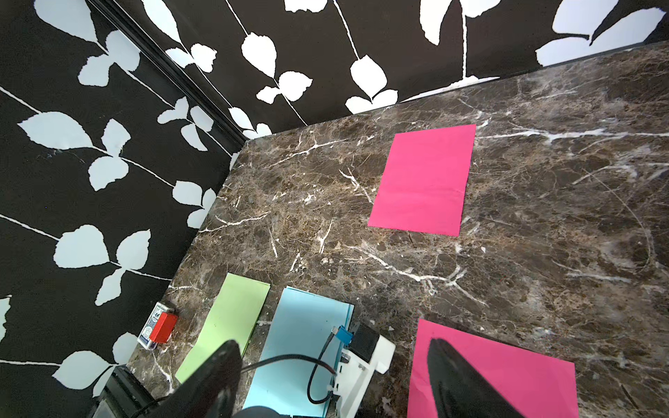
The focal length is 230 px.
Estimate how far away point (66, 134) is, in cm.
53.2
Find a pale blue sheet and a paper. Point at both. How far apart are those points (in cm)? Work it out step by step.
Pale blue sheet: at (307, 314), depth ≈ 40.6 cm
Paper: at (419, 202), depth ≈ 40.3 cm
Offset in the image plane ≈ 26.3 cm
Depth offset = 40.6 - 40.3 = 0.3 cm
Distance = √(offset in the image plane² + depth offset²) = √(26.3² + 0.3²) = 26.3 cm
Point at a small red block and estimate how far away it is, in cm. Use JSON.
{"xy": [163, 328], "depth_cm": 54.6}
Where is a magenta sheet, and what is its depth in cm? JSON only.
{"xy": [533, 379], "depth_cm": 24.5}
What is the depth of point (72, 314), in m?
0.54
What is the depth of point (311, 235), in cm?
48.9
